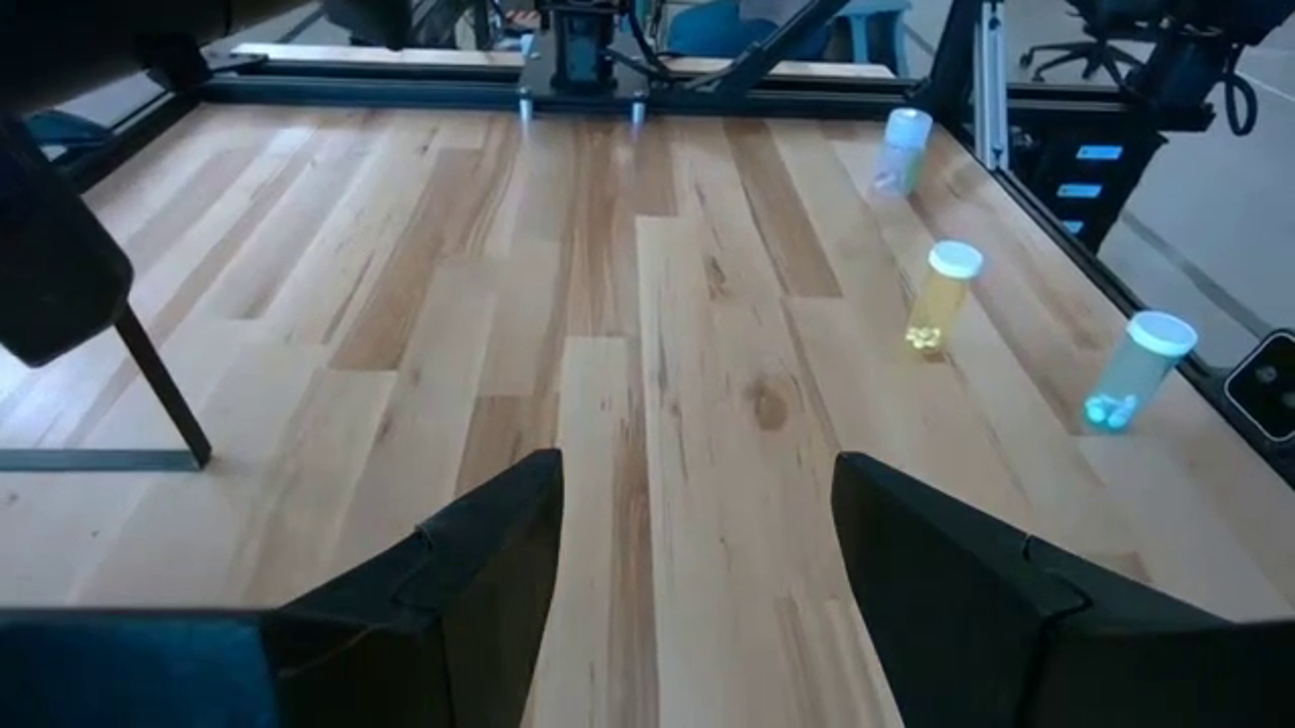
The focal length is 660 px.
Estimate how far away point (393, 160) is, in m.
0.55
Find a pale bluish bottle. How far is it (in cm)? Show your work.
Pixel: (1158, 342)
Edges: (1089, 421), (1174, 318)
Apparent span = sqrt((1174 - 1089)^2 + (421 - 318)^2) = 134 px
True span: about 6.5 cm
Distance from the camera = focal length * true span / apparent span = 660 * 6.5 / 134 = 32.0 cm
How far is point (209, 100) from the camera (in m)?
0.62
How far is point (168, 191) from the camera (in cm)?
49.1
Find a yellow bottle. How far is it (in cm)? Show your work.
Pixel: (956, 259)
Edges: (914, 347), (964, 243)
Apparent span = sqrt((964 - 914)^2 + (347 - 243)^2) = 115 px
True span: about 6.6 cm
Distance from the camera = focal length * true span / apparent span = 660 * 6.6 / 115 = 37.9 cm
